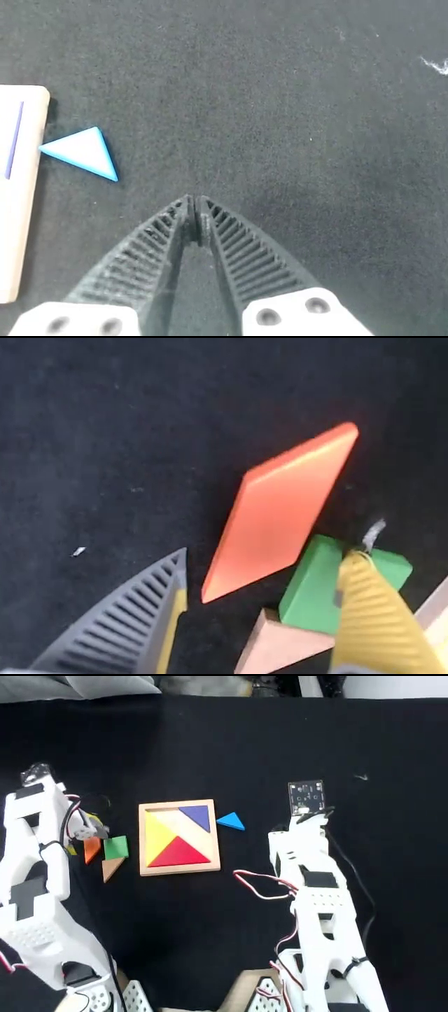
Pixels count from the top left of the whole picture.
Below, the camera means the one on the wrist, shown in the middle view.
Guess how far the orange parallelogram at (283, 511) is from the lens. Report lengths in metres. That's 0.119 m.
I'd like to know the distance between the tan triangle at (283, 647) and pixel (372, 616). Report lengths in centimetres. They're about 5.5 cm apart.
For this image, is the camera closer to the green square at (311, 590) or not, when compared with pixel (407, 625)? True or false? False.
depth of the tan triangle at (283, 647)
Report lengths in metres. Around 0.145 m.
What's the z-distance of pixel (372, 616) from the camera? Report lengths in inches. Somewhere near 3.8 in.
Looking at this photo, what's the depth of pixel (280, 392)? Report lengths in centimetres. It's roughly 11.1 cm from the lens.
